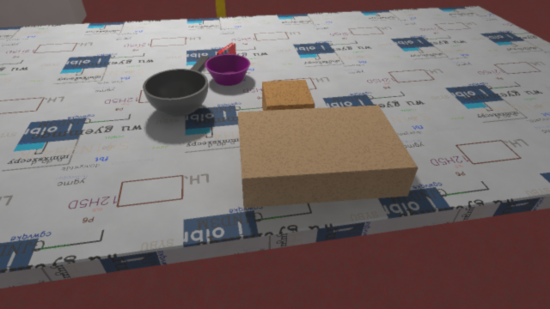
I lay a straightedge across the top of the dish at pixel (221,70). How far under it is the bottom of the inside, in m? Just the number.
0.029
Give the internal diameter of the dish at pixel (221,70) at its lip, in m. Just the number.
0.077
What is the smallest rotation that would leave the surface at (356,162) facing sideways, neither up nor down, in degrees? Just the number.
90
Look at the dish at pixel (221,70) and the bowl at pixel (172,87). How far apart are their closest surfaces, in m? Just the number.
0.039
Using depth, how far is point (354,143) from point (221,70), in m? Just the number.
0.348
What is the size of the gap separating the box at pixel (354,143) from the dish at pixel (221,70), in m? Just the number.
0.150
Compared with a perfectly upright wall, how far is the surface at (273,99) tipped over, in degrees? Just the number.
90
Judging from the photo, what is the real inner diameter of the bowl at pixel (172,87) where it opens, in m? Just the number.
0.093
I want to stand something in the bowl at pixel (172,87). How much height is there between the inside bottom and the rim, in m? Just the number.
0.046
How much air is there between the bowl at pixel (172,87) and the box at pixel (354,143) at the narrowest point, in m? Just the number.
0.080
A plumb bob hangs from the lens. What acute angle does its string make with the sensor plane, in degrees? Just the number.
40
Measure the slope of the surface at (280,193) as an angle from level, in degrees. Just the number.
90
